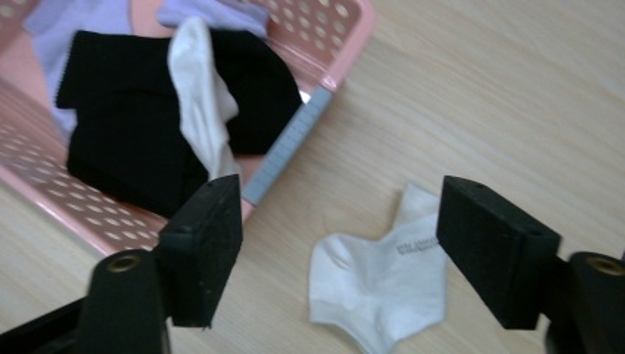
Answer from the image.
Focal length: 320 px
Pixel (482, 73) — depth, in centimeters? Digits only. 27.8
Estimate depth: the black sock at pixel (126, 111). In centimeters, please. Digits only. 24.1
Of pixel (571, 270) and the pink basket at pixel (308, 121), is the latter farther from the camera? Yes.
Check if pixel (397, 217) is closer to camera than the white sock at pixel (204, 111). No.
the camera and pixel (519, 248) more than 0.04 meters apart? Yes.
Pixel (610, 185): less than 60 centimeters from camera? Yes.
